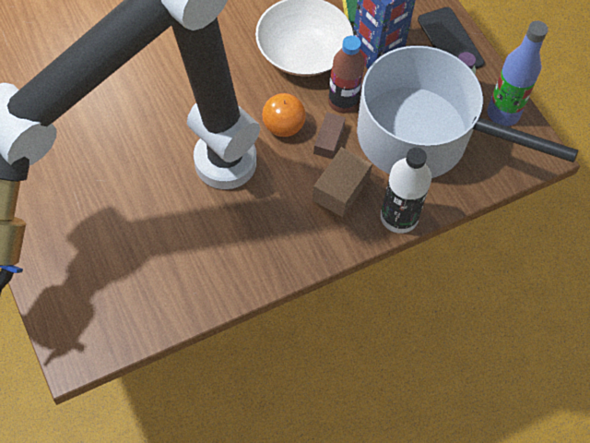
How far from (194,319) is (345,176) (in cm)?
34.0

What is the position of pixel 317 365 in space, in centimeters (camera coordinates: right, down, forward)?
(5.3, 33.7, 219.8)

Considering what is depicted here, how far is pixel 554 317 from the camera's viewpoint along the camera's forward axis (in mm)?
2278

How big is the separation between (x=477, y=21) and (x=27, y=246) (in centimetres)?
165.0

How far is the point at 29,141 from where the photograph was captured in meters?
1.257

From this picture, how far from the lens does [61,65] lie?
120.4cm

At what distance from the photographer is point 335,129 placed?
1.611 meters

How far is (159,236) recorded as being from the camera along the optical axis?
1532 millimetres

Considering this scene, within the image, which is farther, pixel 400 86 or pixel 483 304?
pixel 483 304

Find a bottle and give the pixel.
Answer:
(406, 192)

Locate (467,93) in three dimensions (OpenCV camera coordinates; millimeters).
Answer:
(297, -219, 1606)

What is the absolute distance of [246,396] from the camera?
7.073ft

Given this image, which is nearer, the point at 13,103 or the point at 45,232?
the point at 13,103

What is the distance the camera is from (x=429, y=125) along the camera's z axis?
5.412 feet

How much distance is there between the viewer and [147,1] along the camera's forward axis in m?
1.143

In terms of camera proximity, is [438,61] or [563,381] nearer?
[438,61]

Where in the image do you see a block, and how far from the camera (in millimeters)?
[329,136], 1604 millimeters

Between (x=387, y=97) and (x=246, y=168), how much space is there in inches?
11.97

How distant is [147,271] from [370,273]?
91.7cm
